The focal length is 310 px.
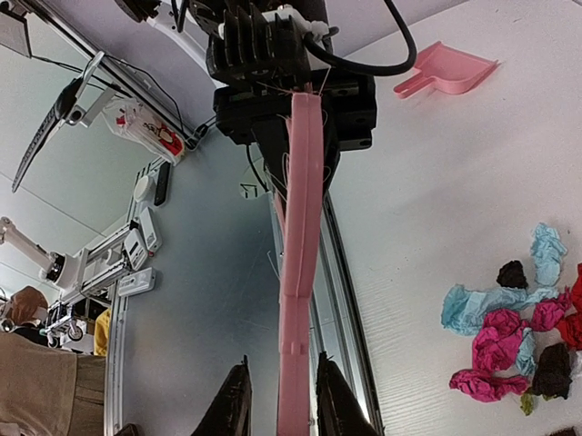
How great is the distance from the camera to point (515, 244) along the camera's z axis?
29.9 cm

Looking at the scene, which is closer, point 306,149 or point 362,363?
point 306,149

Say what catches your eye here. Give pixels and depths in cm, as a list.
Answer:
- dustpan [446, 72]: 47.0 cm
- paper scraps [499, 341]: 24.9 cm

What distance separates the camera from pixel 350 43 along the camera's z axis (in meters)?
0.647

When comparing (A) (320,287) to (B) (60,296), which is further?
(B) (60,296)

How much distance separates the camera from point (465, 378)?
0.252 meters

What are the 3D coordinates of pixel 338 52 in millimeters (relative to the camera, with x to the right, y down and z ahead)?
(128, -395, 664)

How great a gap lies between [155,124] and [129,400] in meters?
0.639

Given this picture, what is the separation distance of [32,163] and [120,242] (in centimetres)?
86.7

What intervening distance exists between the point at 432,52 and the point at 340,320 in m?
0.523

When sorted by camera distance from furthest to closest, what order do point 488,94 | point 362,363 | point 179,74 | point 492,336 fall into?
point 179,74 > point 488,94 > point 362,363 > point 492,336

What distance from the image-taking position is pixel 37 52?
571mm

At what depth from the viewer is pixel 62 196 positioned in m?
1.312

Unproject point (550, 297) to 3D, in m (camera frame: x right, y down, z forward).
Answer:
(0.274, 0.082, 0.234)

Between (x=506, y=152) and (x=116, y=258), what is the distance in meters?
0.874

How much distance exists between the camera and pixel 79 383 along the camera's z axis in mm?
651

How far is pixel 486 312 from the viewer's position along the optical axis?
27.2 cm

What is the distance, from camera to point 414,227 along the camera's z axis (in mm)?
387
